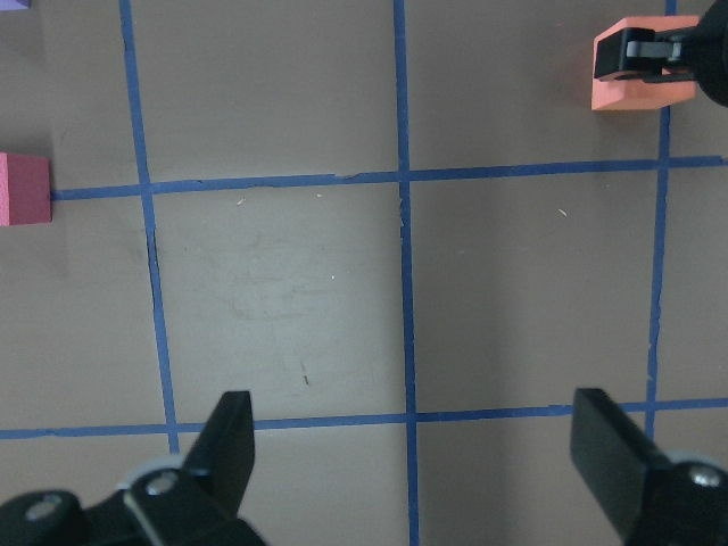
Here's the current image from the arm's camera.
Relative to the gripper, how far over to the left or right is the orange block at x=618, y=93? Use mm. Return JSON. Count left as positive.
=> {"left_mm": -180}
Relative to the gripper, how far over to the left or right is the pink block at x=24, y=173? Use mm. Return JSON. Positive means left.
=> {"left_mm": 317}
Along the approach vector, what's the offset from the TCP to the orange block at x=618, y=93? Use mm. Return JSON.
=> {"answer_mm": 307}
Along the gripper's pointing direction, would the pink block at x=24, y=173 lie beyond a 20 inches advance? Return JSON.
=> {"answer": false}
